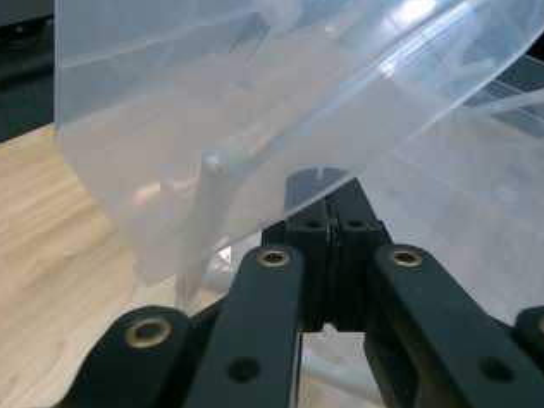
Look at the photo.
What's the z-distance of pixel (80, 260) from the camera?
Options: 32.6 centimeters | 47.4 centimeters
32.6 centimeters

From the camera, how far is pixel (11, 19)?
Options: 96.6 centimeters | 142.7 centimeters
142.7 centimeters

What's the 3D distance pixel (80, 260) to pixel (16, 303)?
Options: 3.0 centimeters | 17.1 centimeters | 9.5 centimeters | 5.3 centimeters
5.3 centimeters

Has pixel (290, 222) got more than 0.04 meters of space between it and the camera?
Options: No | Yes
Yes

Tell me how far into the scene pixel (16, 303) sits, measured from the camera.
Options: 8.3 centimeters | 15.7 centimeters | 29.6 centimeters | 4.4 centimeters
29.6 centimeters

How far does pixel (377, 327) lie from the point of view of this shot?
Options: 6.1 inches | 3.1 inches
3.1 inches

